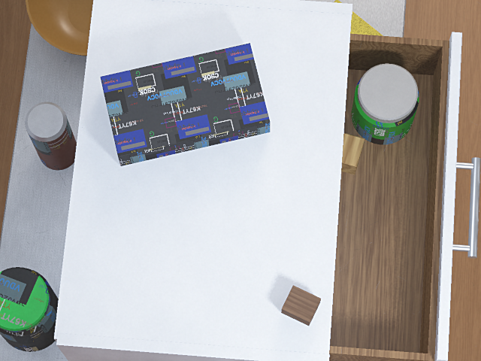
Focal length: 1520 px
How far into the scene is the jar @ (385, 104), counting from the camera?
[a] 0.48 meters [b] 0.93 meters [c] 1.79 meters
[c]
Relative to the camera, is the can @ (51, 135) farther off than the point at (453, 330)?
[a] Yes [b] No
[b]
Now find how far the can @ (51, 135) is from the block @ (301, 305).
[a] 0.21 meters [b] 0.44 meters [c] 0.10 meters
[b]
